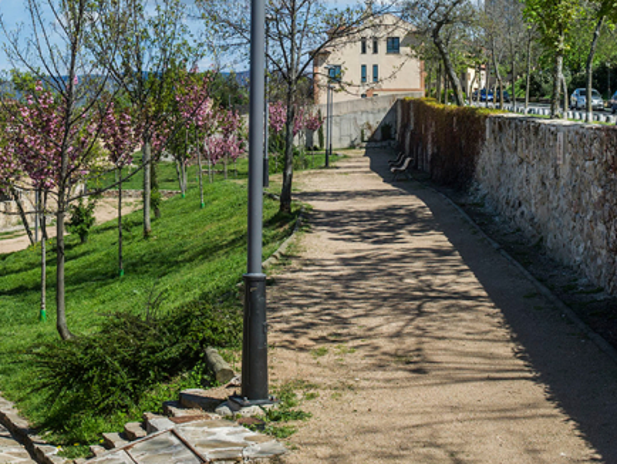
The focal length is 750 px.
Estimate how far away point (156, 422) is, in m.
6.36
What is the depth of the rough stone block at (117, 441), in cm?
671.9
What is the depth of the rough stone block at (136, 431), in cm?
666.4
